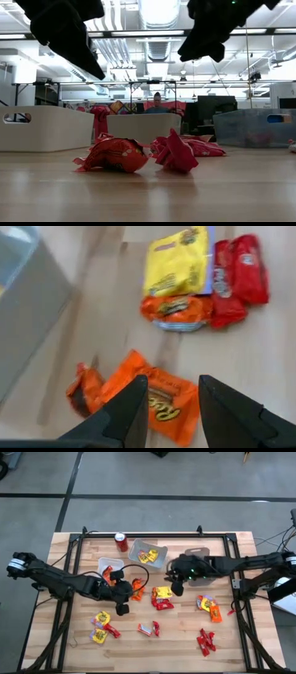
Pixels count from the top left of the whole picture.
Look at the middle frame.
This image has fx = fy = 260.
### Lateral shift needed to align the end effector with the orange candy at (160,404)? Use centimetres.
left: 0.2

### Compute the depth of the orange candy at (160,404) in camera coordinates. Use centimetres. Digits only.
21.8

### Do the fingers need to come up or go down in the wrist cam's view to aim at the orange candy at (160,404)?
down

